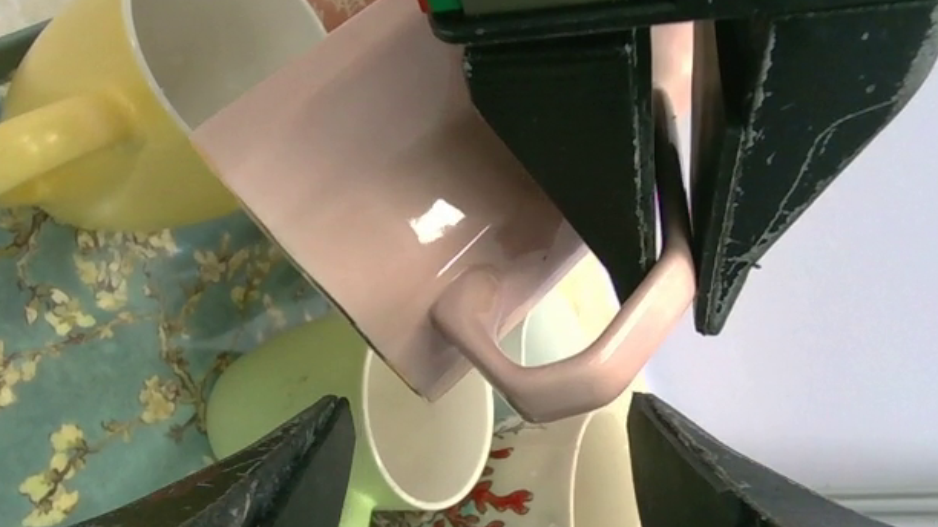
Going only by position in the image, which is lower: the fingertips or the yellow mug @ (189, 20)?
The fingertips

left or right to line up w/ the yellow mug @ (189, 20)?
Left

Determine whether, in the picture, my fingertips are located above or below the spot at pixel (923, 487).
Above

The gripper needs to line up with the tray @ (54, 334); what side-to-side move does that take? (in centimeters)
Left 15.8 centimeters

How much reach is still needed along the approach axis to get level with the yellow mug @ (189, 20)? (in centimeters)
Around 13.7 centimeters

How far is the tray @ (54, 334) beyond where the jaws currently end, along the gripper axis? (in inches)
Around 2.6 inches

